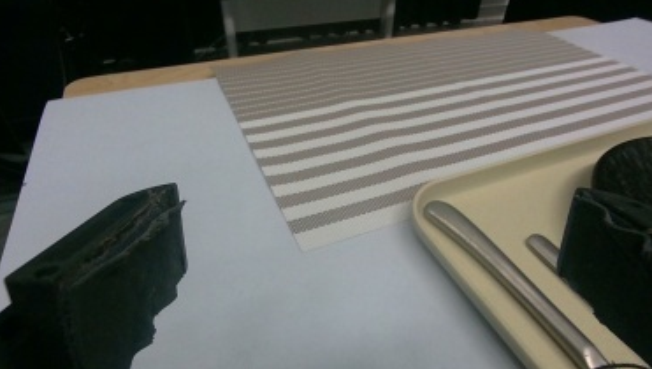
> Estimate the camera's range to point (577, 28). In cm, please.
Its depth is about 54.1 cm.
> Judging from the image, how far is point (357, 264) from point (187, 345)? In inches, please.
About 3.6 in, straight-line.
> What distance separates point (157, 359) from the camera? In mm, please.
I'd estimate 164 mm.
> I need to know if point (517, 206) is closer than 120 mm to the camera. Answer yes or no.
no
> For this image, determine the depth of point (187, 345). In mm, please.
Point (187, 345) sits about 169 mm away.
